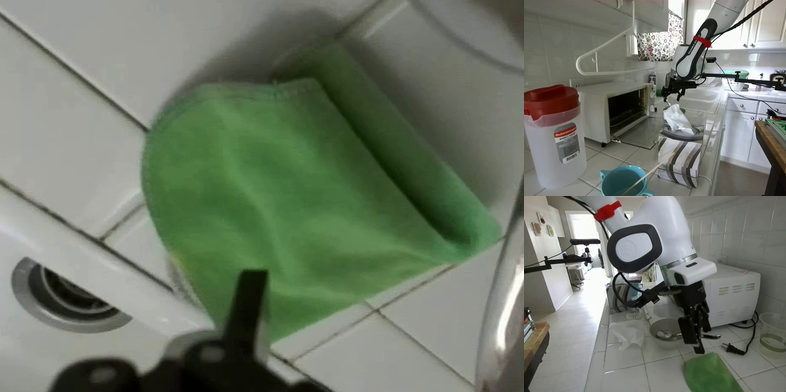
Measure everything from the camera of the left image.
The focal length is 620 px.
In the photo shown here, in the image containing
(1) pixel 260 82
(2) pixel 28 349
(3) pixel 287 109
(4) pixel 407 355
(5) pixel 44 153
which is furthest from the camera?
(2) pixel 28 349

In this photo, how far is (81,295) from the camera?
58.9 centimetres

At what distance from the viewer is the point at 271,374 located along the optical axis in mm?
107

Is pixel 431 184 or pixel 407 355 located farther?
pixel 407 355

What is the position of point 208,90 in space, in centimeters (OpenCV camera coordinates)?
(-1.7, -3.4, 20.3)

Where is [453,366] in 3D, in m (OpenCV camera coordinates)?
(0.098, 0.087, 0.303)

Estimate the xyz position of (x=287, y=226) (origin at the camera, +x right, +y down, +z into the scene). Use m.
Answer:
(0.010, 0.011, 0.221)

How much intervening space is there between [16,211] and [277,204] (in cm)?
10.6

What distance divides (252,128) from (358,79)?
0.037 metres

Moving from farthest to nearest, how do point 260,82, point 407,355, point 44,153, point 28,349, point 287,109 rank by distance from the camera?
point 28,349 → point 407,355 → point 44,153 → point 260,82 → point 287,109

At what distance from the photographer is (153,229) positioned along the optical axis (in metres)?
0.253

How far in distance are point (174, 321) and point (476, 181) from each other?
0.149 meters

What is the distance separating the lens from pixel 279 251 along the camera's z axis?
236 millimetres

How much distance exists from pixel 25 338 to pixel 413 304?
44.7 centimetres

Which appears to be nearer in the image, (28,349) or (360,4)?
(360,4)

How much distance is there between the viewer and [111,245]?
260 millimetres

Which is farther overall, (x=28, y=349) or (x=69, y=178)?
(x=28, y=349)

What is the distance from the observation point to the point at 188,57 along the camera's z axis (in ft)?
0.682

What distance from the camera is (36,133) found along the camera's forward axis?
0.229m

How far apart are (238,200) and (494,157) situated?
0.318 ft

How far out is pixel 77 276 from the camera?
0.271 meters

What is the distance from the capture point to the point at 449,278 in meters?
0.264

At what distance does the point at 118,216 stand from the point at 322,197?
9.1 cm
